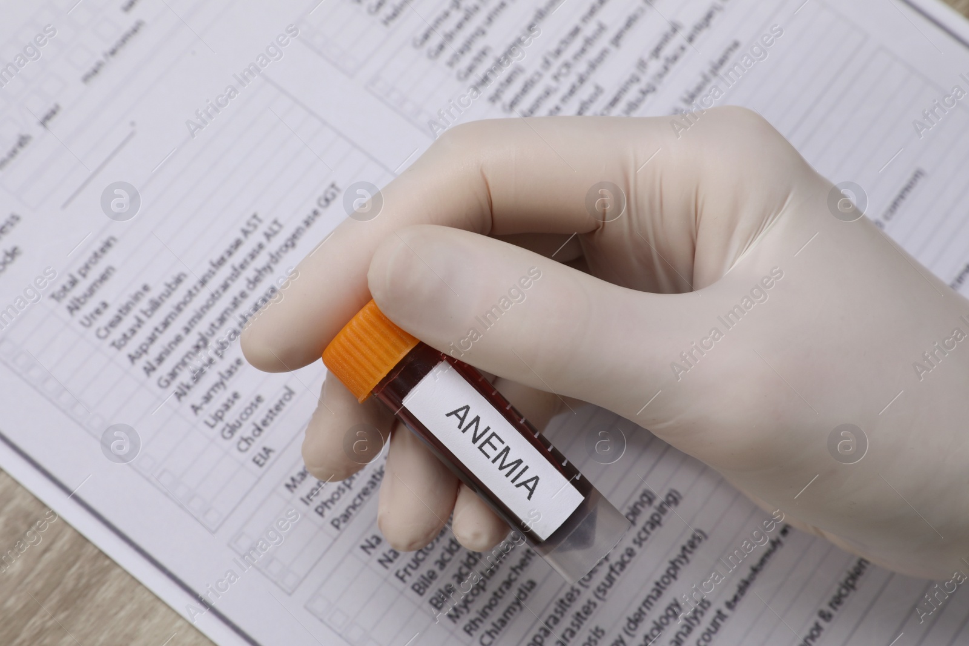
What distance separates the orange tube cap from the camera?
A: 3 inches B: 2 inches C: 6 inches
C

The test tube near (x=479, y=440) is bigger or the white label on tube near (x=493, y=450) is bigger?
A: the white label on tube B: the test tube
B

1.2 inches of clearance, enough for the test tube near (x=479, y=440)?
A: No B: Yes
B

